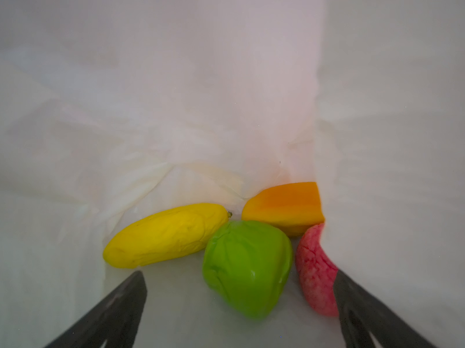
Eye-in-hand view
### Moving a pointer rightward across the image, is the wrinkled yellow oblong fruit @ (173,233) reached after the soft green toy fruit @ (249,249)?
no

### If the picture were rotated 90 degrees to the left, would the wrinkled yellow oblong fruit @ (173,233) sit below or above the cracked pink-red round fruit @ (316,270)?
below

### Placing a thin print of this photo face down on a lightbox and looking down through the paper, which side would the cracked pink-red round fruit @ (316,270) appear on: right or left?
left

